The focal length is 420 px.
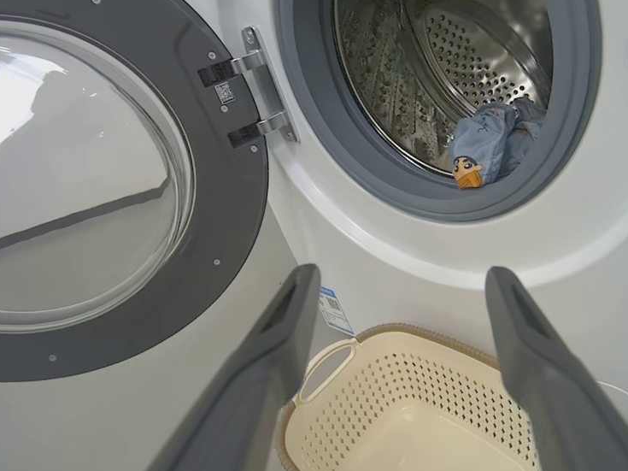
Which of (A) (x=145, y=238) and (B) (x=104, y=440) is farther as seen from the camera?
(B) (x=104, y=440)

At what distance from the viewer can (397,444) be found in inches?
22.44

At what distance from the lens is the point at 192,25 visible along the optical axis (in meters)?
0.436

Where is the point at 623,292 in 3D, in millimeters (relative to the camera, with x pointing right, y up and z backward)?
(256, -49, -312)

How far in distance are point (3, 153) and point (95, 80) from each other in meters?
0.101

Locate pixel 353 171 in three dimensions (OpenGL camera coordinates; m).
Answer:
(0.047, 0.076, -0.495)

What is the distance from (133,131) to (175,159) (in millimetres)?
48

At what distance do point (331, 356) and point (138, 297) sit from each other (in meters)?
0.235

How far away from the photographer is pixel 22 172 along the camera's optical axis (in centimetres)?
42.7

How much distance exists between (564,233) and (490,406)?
0.246m

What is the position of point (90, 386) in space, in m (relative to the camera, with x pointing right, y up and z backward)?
(-0.421, -0.289, -0.902)

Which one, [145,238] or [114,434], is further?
[114,434]

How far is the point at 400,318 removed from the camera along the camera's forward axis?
1.885 feet

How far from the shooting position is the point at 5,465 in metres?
0.793

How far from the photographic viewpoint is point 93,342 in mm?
523

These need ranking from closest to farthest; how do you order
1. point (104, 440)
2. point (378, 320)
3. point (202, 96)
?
point (202, 96) < point (378, 320) < point (104, 440)

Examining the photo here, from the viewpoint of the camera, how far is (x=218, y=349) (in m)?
0.868

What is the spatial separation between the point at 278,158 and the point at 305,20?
0.182m

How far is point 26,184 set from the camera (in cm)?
43.1

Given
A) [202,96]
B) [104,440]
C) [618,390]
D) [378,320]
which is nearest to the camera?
[618,390]

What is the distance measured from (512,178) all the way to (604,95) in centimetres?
10.6

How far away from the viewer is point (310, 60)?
458 mm

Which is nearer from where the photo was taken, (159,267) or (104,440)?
(159,267)
